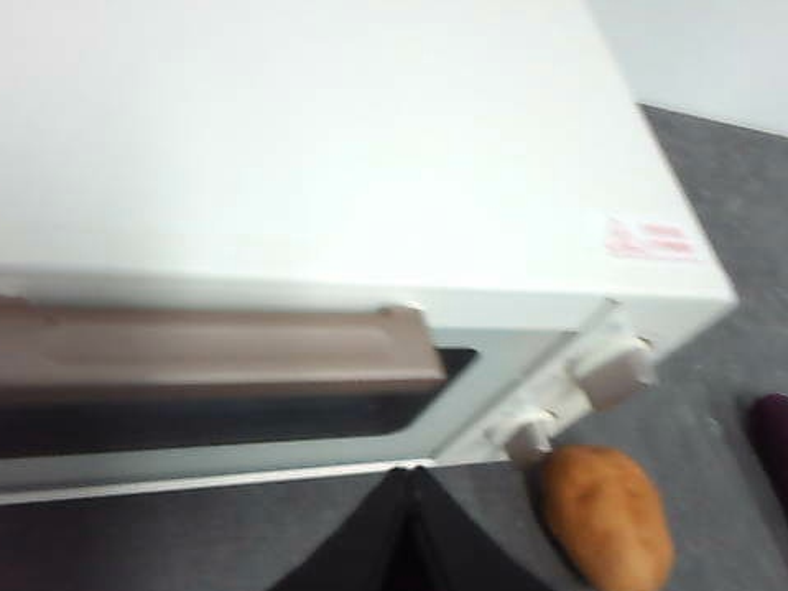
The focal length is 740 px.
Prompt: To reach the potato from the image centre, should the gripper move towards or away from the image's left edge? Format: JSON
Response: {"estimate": "away from"}

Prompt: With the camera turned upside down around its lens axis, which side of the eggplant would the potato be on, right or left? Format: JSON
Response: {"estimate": "right"}

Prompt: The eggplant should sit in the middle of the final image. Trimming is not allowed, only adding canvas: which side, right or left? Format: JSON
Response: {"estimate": "right"}

